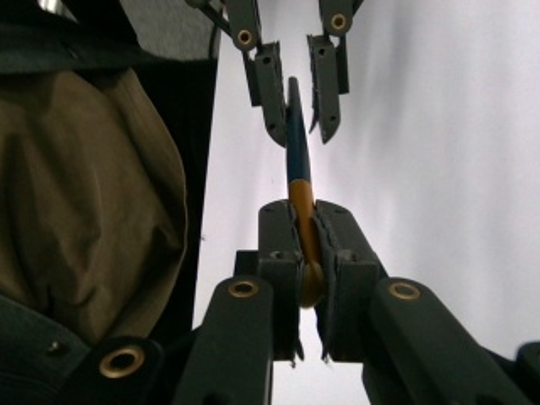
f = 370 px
**Report the depth value at the spot at pixel (527, 233). (Unit: inches) Roughly is fine.**
roughly 8 in

**Depth reading at the spot at pixel (454, 171)? (Unit: inches) Roughly is fine.**
roughly 9 in

**Camera distance of the spot at pixel (238, 193)? (Unit: inches) Roughly is fine.**
roughly 9 in

**Give me the direct distance from the spot at pixel (488, 238) to the spot at pixel (250, 149). (Unit: inches) Roughly is fine.**
roughly 6 in

**If you stretched a string from the spot at pixel (454, 171) straight to the spot at pixel (527, 233), how long would it be? (Unit: inches) Roughly is fine.**
roughly 2 in

**Depth reading at the spot at pixel (110, 324)? (Unit: inches) Roughly is fine.**
roughly 13 in

**Give me the range from the camera to the spot at pixel (279, 274). (Unit: inches) Roughly is fine.**
roughly 3 in

**Give me the depth of the spot at pixel (488, 238). (Unit: inches) Roughly is fine.**
roughly 8 in

